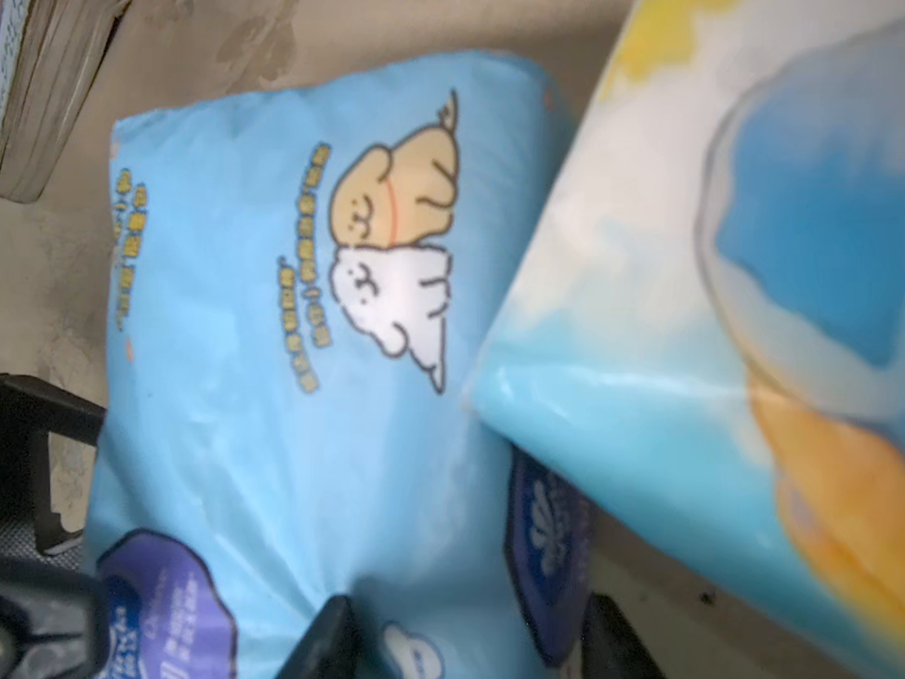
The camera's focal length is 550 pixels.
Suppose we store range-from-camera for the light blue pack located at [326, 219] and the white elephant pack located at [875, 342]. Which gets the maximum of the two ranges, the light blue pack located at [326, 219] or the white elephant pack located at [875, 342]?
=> The light blue pack.
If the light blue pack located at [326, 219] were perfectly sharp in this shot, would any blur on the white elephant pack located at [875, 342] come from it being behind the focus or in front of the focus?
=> In front of the focus.
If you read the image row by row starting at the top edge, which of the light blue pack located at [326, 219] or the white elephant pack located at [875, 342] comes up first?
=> The light blue pack.
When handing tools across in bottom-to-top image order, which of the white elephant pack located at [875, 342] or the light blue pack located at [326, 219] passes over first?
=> The white elephant pack.
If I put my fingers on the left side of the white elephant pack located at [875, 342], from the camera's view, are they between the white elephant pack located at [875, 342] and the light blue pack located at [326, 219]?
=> Yes.
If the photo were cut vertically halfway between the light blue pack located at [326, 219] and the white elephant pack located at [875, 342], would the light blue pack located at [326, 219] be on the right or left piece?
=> Left.
